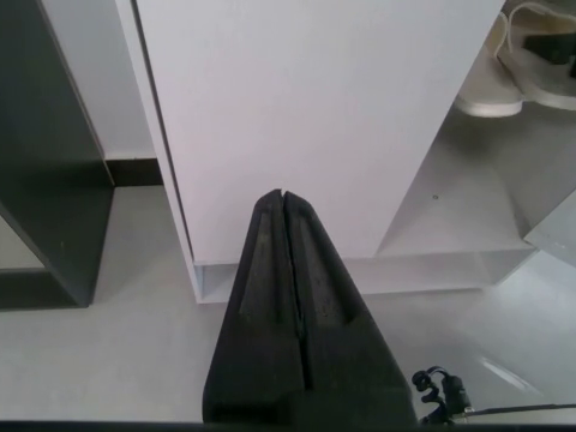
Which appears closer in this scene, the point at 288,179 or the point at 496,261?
the point at 288,179

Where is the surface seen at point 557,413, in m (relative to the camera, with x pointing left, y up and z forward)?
(-0.391, -0.289, 0.600)

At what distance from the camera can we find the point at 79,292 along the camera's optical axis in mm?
585

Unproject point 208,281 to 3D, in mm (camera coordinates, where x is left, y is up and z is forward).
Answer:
(133, -109, 642)

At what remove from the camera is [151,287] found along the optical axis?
2.150 ft

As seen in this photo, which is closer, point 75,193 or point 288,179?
point 288,179

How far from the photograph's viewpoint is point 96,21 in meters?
0.53

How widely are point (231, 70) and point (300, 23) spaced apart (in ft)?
0.21

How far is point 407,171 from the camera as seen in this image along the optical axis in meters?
0.42

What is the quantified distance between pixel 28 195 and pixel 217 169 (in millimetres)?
255

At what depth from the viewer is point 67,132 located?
22.40 inches

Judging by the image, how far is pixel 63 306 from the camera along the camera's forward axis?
0.60 m

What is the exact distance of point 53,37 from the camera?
531 mm

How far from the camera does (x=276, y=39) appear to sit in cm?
28.9

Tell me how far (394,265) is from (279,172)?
0.37 metres

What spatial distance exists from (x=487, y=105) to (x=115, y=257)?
60.9 cm

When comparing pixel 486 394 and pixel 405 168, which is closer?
pixel 405 168

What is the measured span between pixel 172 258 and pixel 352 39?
0.52m

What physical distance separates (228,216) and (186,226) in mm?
59

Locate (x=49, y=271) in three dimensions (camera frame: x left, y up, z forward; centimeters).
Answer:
(33.0, -7.8, 51.1)

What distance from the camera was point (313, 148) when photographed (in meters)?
0.38
